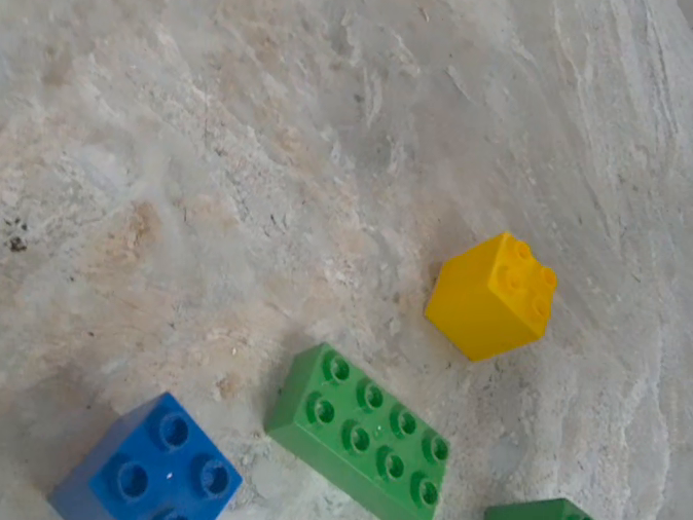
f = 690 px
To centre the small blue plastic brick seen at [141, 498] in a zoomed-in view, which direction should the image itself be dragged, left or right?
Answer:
right
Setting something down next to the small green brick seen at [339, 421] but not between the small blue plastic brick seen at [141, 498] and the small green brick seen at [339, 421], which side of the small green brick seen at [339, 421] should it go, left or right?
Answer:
right
